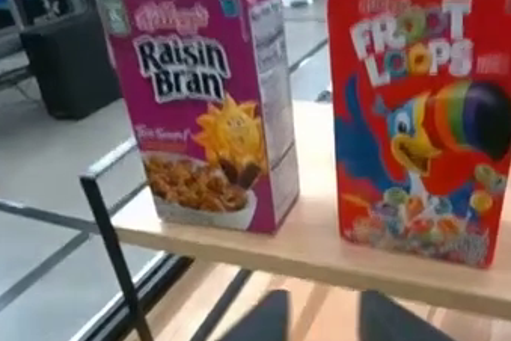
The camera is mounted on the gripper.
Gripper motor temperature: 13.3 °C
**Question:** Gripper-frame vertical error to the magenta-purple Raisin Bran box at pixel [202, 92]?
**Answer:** 3.8 cm up.

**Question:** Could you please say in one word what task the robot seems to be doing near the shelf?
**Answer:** Shelving

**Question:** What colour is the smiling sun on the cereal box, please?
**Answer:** Yellow-orange

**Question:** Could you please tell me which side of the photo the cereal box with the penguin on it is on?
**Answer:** The right, but it's a toucan.

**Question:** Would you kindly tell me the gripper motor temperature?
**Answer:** The gripper motor temperature is 13.3 °C.

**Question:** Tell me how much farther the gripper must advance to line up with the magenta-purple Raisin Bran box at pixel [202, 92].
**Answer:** Roughly 13.3 cm.

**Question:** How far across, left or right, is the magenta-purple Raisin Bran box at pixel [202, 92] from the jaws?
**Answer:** 4.8 cm to the left.

